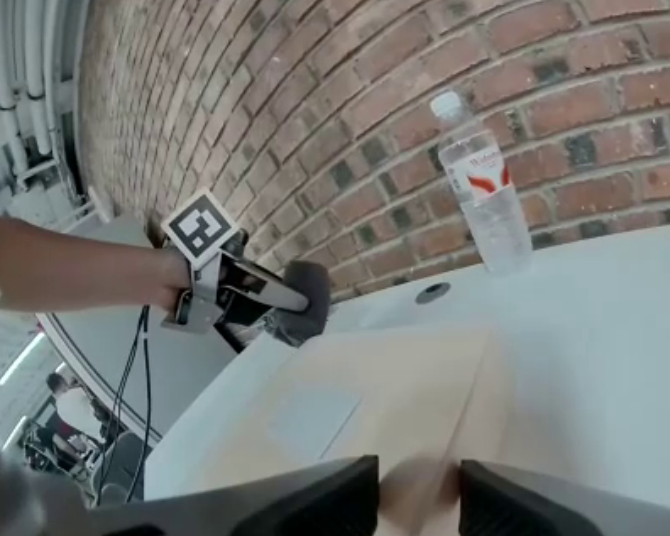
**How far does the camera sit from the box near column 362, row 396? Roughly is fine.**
14 centimetres

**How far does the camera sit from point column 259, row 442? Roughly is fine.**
16 centimetres

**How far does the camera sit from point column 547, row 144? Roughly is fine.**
25 centimetres

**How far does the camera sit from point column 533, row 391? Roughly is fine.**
13 centimetres

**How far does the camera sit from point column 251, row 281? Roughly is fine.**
32 centimetres

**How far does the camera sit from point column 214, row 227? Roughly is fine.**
29 centimetres

